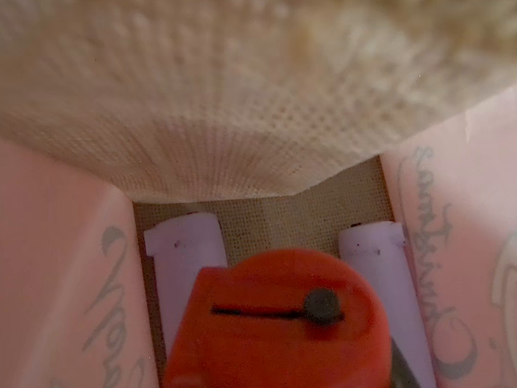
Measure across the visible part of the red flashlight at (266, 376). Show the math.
Real size: about 3.7 cm
Endpoints: (164, 376), (390, 376)
Apparent size = 390 - 164 = 226 px
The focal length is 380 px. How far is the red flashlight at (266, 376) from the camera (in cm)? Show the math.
Depth = focal length * real size / apparent size = 380 * 3.7 / 226 = 6.2 cm
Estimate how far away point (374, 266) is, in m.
0.211
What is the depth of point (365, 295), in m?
0.070
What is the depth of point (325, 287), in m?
0.069
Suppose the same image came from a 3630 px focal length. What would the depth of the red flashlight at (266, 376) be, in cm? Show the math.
Depth = focal length * real size / apparent size = 3630 * 3.7 / 226 = 59.4 cm
